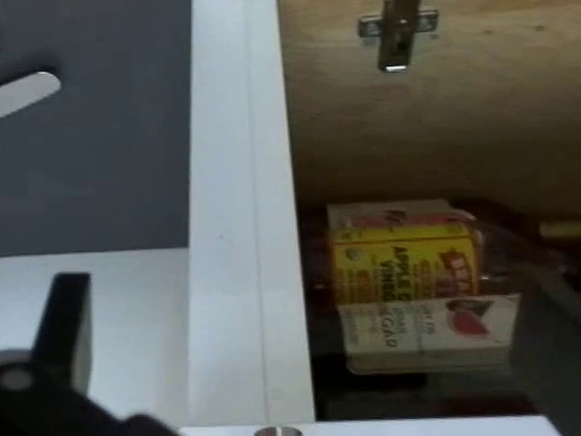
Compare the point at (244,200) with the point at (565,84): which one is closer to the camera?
point at (244,200)
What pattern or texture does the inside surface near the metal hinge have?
Wood grain
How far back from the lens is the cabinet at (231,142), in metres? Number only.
0.398
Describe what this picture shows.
A view down into an open cabinet holding a bottle with a yellow label that mentions apple, beside a white panel and a grey surface, with dark gripper parts at the edges.
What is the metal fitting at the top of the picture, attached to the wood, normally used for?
Letting a door swing open
